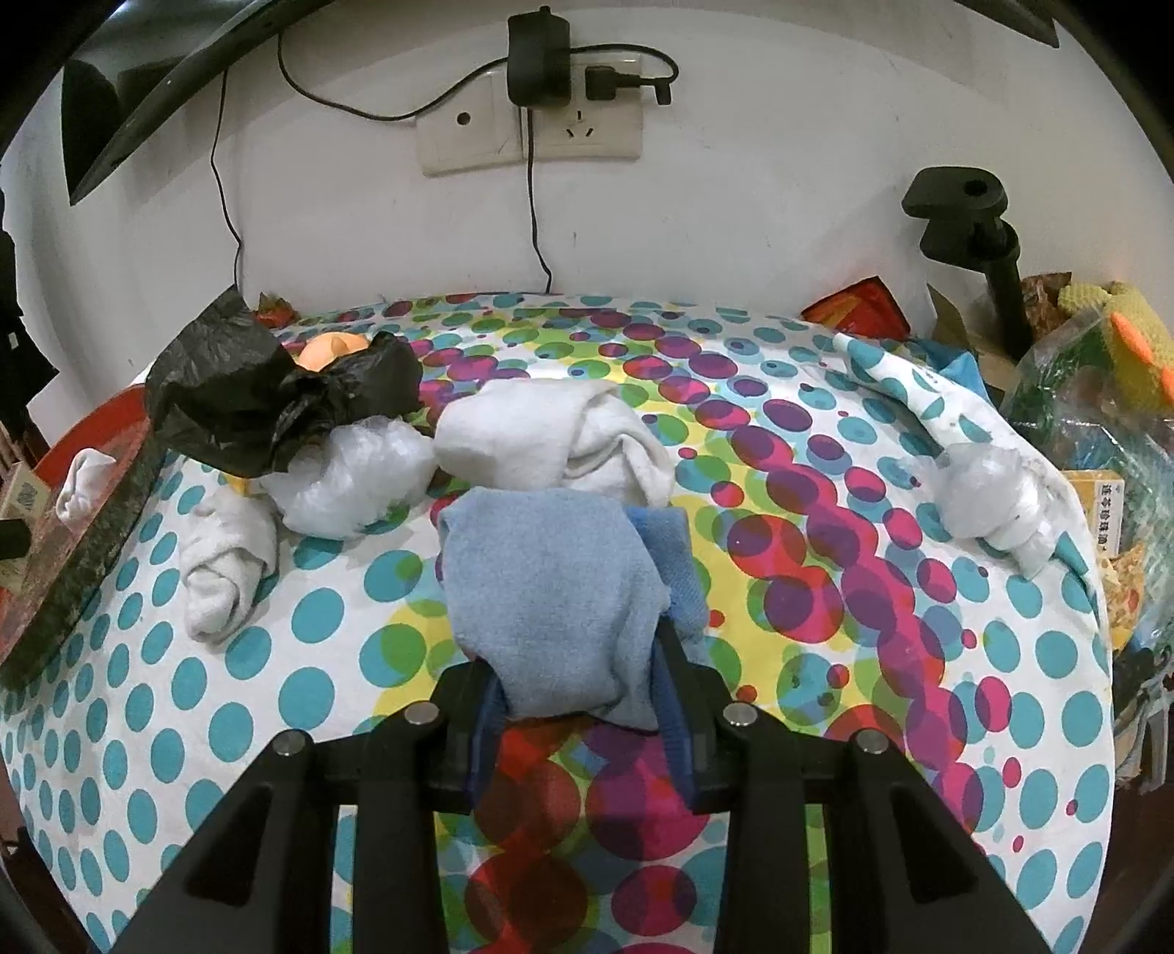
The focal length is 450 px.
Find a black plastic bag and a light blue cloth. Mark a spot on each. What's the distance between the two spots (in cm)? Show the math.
Black plastic bag: at (230, 398), depth ≈ 11.2 cm
Light blue cloth: at (556, 591), depth ≈ 10.4 cm
Gap across the image ≈ 12.2 cm
Depth gap = 11.2 - 10.4 = 0.8 cm
Total distance = √(gap across the image² + depth gap²) = √(12.2² + 0.8²) = 12.2 cm
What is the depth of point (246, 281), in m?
0.361
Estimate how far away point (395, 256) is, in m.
0.332
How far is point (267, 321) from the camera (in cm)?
37.0
